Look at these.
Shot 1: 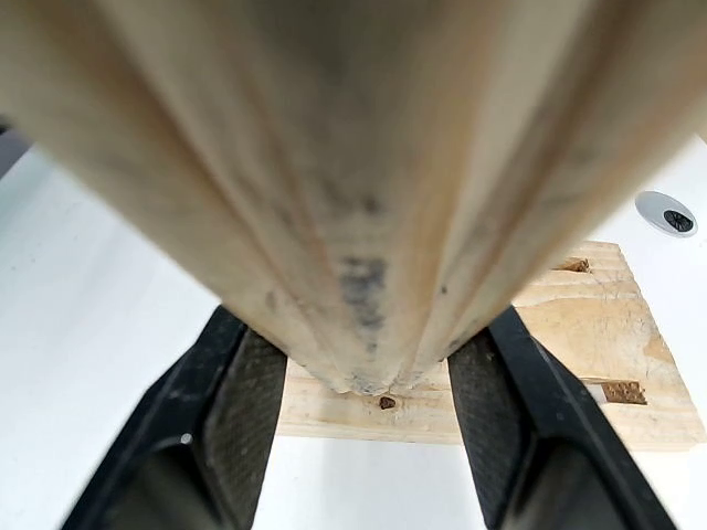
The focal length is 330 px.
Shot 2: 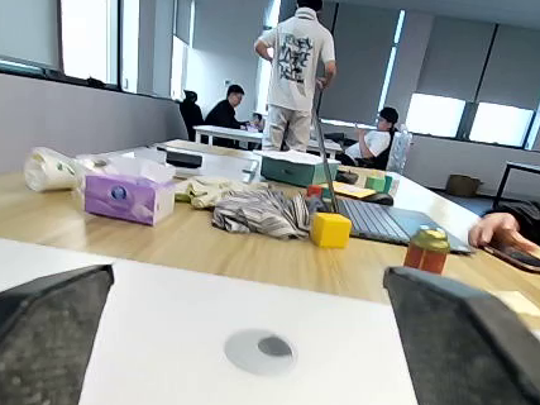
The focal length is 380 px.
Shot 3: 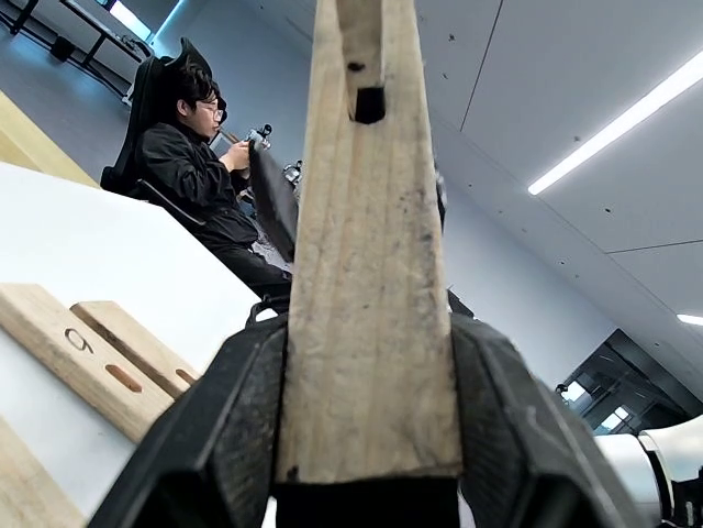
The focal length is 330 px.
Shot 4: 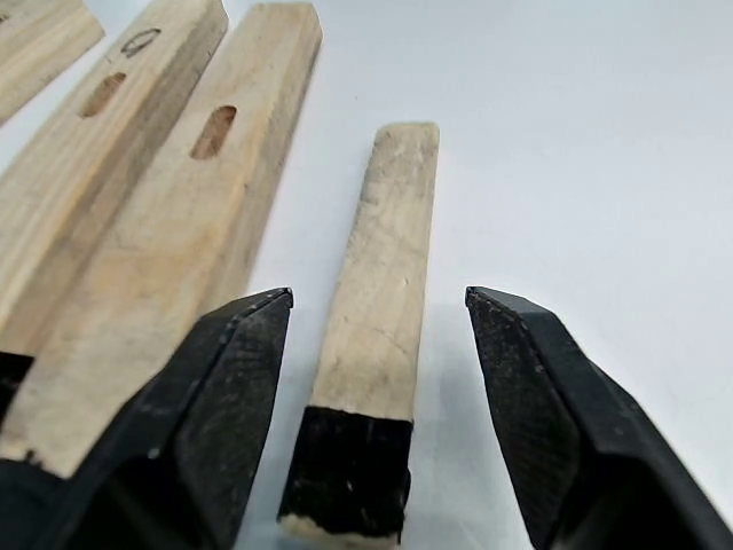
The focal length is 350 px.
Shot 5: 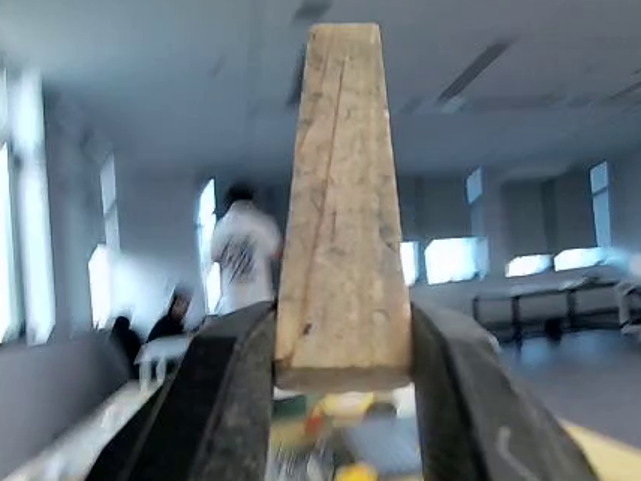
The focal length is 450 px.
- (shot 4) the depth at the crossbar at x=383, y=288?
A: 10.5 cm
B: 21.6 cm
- A: 10.5 cm
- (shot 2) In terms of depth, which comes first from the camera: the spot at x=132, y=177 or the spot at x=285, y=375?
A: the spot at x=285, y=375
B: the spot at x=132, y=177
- A: the spot at x=285, y=375
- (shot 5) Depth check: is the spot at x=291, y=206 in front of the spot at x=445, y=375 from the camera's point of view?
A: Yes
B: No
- B: No
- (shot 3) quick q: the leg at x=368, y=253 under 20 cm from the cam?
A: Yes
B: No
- A: Yes
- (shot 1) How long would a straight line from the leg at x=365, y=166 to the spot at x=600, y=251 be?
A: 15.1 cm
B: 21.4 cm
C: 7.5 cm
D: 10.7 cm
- B: 21.4 cm
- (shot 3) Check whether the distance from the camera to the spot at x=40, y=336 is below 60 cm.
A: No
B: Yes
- B: Yes
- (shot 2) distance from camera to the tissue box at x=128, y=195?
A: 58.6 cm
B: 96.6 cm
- A: 58.6 cm
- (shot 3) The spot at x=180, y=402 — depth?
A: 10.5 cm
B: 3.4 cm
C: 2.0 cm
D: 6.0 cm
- D: 6.0 cm
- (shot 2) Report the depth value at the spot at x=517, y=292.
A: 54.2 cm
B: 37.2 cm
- A: 54.2 cm
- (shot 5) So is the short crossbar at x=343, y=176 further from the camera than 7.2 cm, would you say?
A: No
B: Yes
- B: Yes
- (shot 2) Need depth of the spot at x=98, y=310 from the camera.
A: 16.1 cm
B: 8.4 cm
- B: 8.4 cm
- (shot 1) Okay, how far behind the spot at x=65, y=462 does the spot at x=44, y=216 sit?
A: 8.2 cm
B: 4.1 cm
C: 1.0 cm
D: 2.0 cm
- A: 8.2 cm
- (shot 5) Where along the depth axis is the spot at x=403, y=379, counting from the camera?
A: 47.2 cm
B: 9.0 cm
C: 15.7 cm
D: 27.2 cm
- B: 9.0 cm
